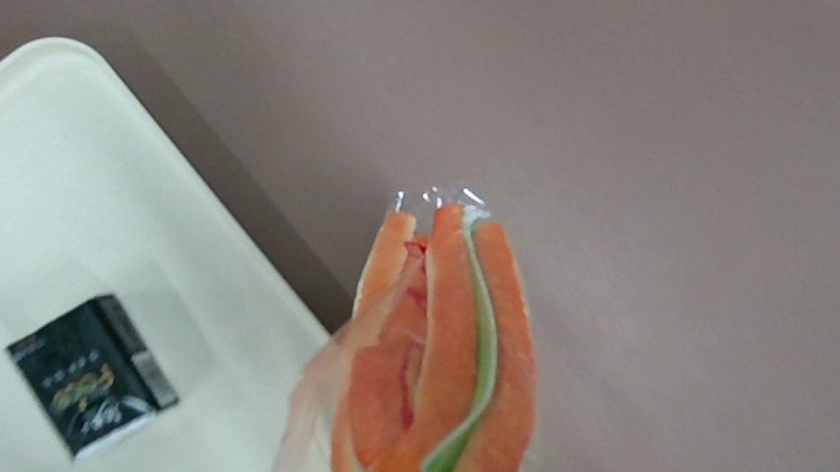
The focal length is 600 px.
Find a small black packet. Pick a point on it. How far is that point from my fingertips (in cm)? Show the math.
Where the fingertips would meet: pixel (445, 454), depth ≈ 15.5 cm
Small black packet: pixel (94, 376), depth ≈ 31.9 cm
Forward = object depth - fingertip depth = 31.9 - 15.5 = 16.4 cm
Right of the fingertips ≈ -19.9 cm
Down from the fingertips ≈ 1.5 cm
Distance = √(forward² + right² + down²) = √(16.4² + (-19.9)² + 1.5²) = 25.8 cm
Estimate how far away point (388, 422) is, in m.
0.12
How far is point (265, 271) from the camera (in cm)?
34.8
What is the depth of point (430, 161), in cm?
35.8
